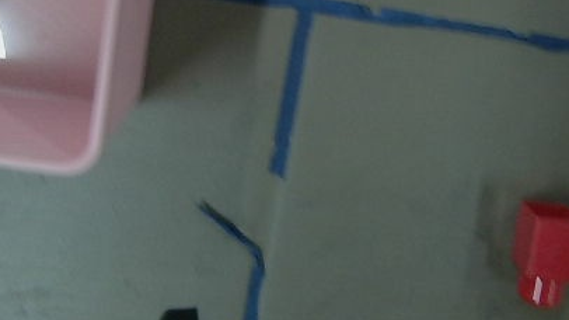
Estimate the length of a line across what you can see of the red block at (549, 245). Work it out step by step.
True span ~ 6.0 cm
Opposite edges: (540, 307), (556, 204)
Apparent span = sqrt((556 - 540)**2 + (307 - 204)**2) = 104 px
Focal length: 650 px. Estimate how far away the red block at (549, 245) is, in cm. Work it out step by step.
Distance from the camera = focal length * true span / apparent span = 650 * 6.0 / 104 = 37.5 cm
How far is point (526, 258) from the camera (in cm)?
37.4
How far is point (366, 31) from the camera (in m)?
0.375
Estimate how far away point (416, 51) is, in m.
0.378
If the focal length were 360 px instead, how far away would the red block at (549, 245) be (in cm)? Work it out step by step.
Distance from the camera = focal length * true span / apparent span = 360 * 6.0 / 104 = 20.8 cm
